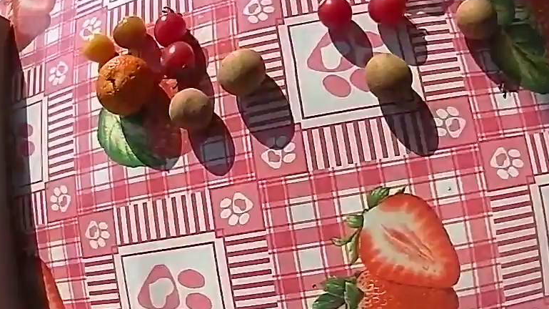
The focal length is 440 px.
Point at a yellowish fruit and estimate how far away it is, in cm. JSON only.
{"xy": [243, 68], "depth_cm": 23.2}
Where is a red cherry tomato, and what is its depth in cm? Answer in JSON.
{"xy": [334, 13], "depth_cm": 23.9}
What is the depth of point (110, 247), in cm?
25.7
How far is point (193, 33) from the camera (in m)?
0.26
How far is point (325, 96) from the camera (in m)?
0.25
